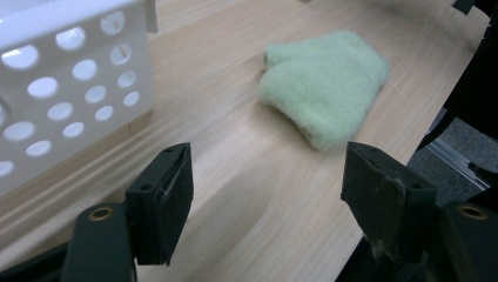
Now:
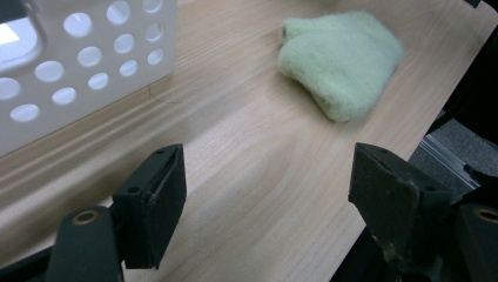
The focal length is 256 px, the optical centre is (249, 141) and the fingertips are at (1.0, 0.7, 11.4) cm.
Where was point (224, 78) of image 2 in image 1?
[206, 109]
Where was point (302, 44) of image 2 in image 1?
[281, 74]
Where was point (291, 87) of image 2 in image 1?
[274, 115]
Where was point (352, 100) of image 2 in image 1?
[333, 129]
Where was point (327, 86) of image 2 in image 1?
[307, 116]
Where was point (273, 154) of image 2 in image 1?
[254, 188]
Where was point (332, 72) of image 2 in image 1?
[313, 101]
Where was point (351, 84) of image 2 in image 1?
[332, 112]
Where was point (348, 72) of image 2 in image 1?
[328, 100]
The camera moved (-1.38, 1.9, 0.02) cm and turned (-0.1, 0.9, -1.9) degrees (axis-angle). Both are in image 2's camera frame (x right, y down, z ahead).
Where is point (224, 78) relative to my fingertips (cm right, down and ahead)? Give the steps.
In image 1: (206, 109)
Lens distortion: small
Corrected for the turn = (206, 109) rotated by (0.1, -0.9, 1.9) degrees = (203, 107)
Shift in y = 107 - 78 = 29 px
Pixels from centre = 107 - 141 = -34 px
Depth = (focal length · move down - pixels from centre · move ahead) / shift = (256 · 1.9 - (-34) · 0.02) / 29 = (486.4 - (-0.68)) / 29 = 487.08 / 29 = 16.8 cm
Right of the camera = (x - centre x) · depth / focal length = (224 - 249) · 16.8 / 256 = -1.6 cm
Down from the camera = (y - centre y) · depth / focal length = (78 - 141) · 16.8 / 256 = -4.1 cm
Offset = (right, down, depth) - fingertips = (-1.6, -4.1, 16.8) - (1.0, 0.7, 11.4) = (-2.6, -4.8, 5.4) cm
Would the fingertips close on that exact spot? no
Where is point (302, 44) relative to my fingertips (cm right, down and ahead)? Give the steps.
In image 1: (281, 74)
Lens distortion: small
Corrected for the turn = (281, 74) rotated by (0.1, -0.9, 1.9) degrees = (279, 75)
Shift in y = 75 - 44 = 31 px
Pixels from centre = 75 - 141 = -66 px
Depth = (focal length · move down - pixels from centre · move ahead) / shift = (256 · 1.9 - (-66) · 0.02) / 31 = (486.4 - (-1.32)) / 31 = 487.72 / 31 = 15.7 cm
Right of the camera = (x - centre x) · depth / focal length = (302 - 249) · 15.7 / 256 = 3.3 cm
Down from the camera = (y - centre y) · depth / focal length = (44 - 141) · 15.7 / 256 = -5.9 cm
Offset = (right, down, depth) - fingertips = (3.3, -5.9, 15.7) - (1.0, 0.7, 11.4) = (2.3, -6.6, 4.3) cm
Would the fingertips close on that exact spot? no
